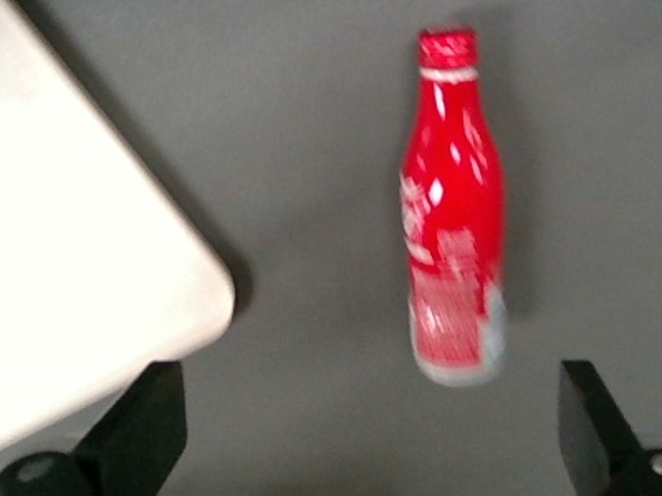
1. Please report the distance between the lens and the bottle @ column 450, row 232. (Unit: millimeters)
Around 300 millimeters.
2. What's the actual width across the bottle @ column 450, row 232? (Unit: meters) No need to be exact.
Around 0.05 meters.
